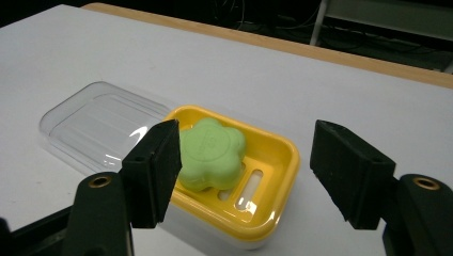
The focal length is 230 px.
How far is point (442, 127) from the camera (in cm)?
25.4
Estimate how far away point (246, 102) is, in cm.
28.8
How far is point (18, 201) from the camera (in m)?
0.209
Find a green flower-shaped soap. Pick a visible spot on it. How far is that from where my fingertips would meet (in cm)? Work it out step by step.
Where the fingertips would meet: at (244, 141), depth ≈ 11.2 cm
Green flower-shaped soap: at (213, 142), depth ≈ 18.8 cm
Forward = object depth − fingertip depth = 18.8 − 11.2 = 7.6 cm
Right of the fingertips ≈ -1.9 cm
Down from the fingertips ≈ 0.5 cm
Total distance = √(forward² + right² + down²) = √(7.6² + (-1.9)² + 0.5²) = 7.8 cm
